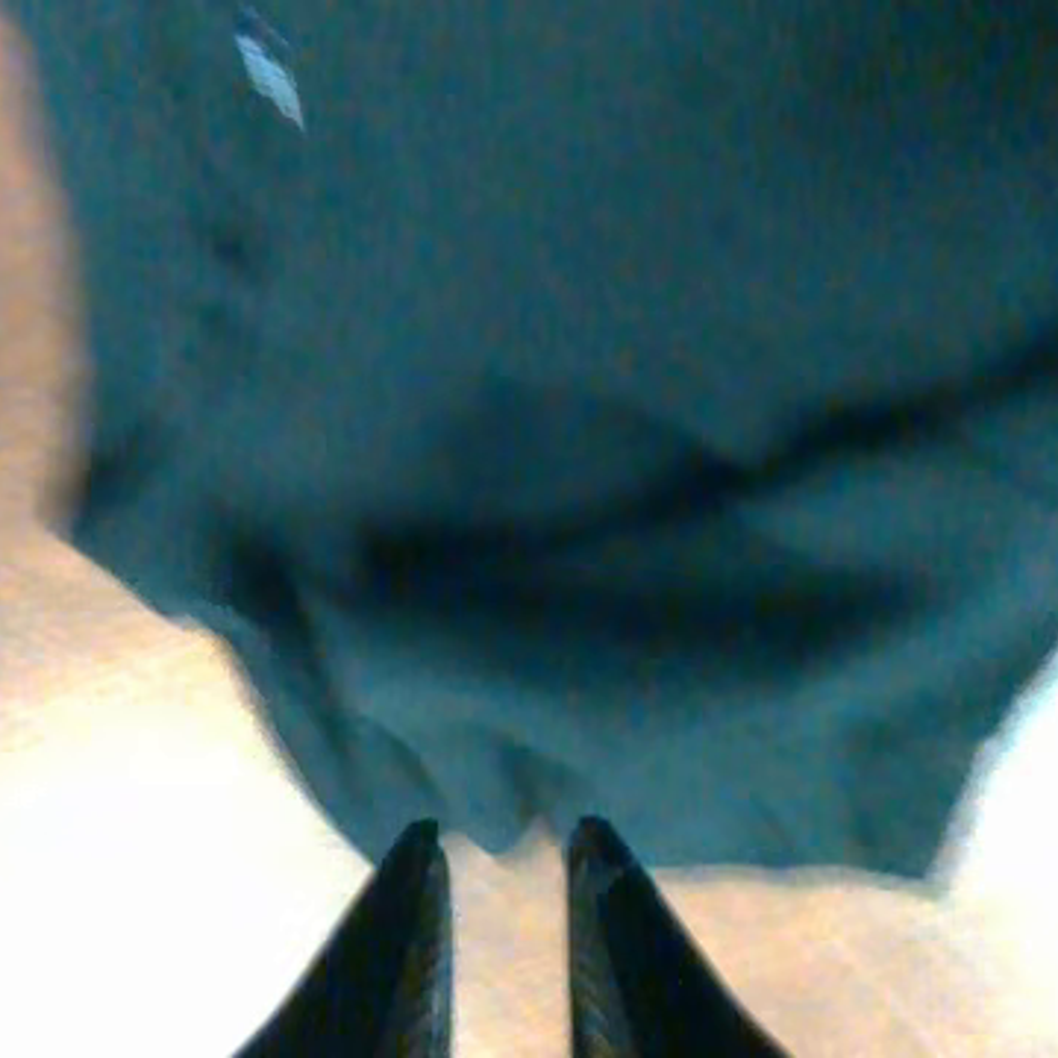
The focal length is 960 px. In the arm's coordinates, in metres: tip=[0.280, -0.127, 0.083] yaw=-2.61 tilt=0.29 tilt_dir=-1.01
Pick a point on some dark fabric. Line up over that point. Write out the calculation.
Dark fabric: pixel (680, 362)
Going straight down, the gripper lands at: (516, 624)
Offset right in the picture: about 0.030 m
Offset up in the picture: about 0.051 m
Picture right, in the arm's axes = (cos(yaw), sin(yaw)) = (cos(-2.61), sin(-2.61)) = (-0.862, -0.507)
Picture up, in the arm's axes = (-sin(yaw), cos(yaw)) = (0.507, -0.862)
Move = offset right * picture right + offset up * picture up = 0.030 * (-0.862, -0.507) + 0.051 * (0.507, -0.862) = (0.000, -0.059) m
Target = tip + move = (0.280, -0.127) + (0.000, -0.059) = (0.280, -0.186) m
Length of the move = sqrt(0.000^2 + (-0.059)^2) = 0.059 m
Lined up before the move (within 0.02 m)? 0.059 >= 0.02, so no
